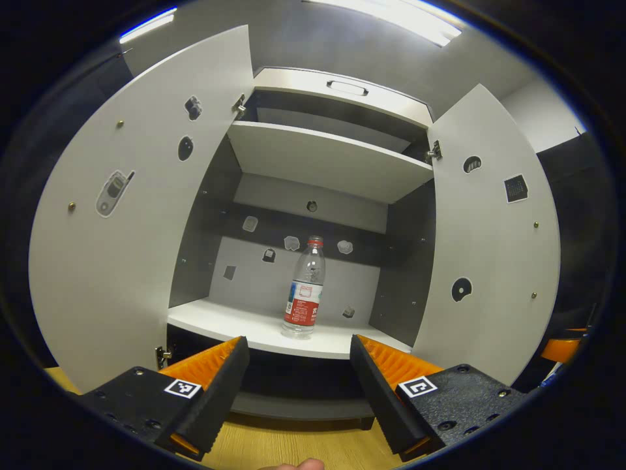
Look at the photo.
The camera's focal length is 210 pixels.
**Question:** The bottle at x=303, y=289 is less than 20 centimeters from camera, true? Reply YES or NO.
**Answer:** NO

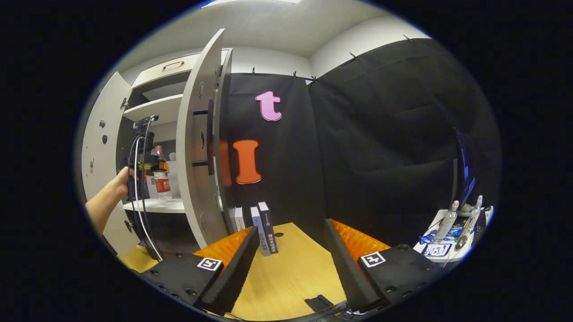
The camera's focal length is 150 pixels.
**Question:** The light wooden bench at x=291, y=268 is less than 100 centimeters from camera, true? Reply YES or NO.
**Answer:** YES

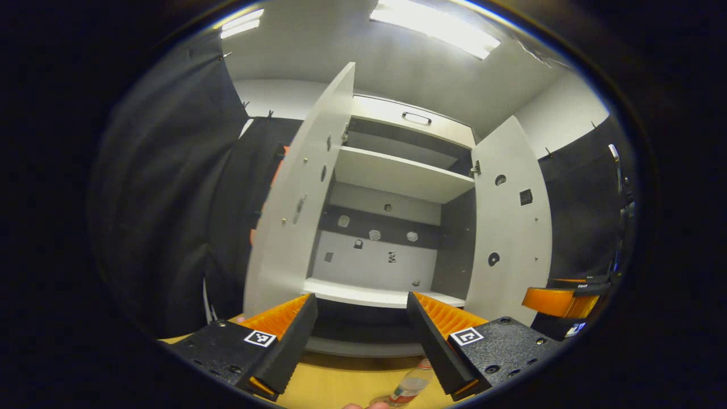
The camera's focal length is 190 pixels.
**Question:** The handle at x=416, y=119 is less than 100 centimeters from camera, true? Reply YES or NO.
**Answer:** YES

